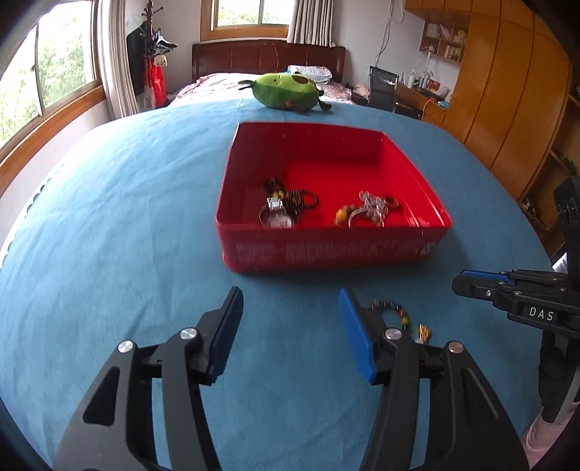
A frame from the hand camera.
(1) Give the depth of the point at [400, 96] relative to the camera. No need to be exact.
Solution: The point at [400, 96] sits about 204 centimeters away.
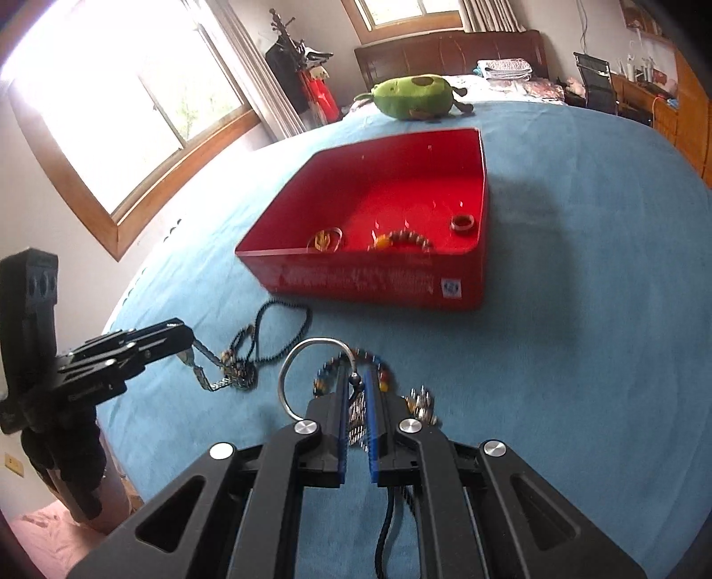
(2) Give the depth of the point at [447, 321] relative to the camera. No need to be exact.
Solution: The point at [447, 321] sits about 22 centimeters away.
